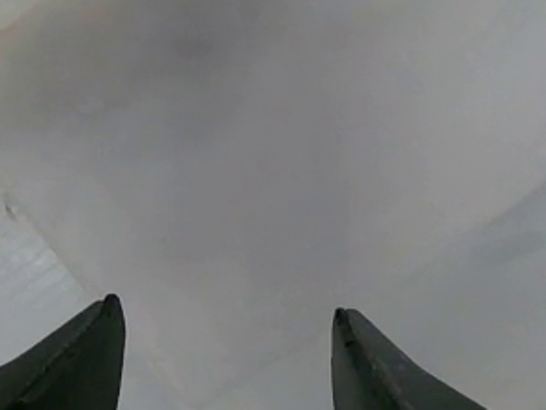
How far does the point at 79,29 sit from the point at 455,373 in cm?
19.0

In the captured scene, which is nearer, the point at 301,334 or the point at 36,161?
the point at 36,161

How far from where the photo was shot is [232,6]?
218 millimetres

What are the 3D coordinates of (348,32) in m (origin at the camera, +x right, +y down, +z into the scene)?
(0.023, -0.053, 0.228)

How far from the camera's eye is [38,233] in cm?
23.0

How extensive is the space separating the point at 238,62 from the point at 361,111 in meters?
0.044

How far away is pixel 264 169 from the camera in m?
0.239

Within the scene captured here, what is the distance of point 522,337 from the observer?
289 millimetres

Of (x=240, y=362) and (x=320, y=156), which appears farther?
(x=240, y=362)

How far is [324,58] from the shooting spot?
0.230m

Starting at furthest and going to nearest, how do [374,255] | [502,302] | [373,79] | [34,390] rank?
1. [502,302]
2. [374,255]
3. [373,79]
4. [34,390]

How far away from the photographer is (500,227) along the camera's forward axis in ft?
0.879

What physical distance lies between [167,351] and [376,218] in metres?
0.087

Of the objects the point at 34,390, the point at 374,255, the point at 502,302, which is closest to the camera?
the point at 34,390

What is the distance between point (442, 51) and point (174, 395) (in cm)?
15.1

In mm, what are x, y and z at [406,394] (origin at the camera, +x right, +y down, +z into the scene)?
(18, 25, 97)

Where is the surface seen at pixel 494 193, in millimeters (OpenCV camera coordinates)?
(78, -4, 261)

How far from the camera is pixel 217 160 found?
0.767 ft

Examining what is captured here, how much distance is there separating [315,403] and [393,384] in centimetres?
18.6

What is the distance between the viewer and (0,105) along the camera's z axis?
213 mm

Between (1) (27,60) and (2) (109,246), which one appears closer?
(1) (27,60)

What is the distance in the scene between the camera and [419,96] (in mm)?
241

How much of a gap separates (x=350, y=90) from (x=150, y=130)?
0.211 feet
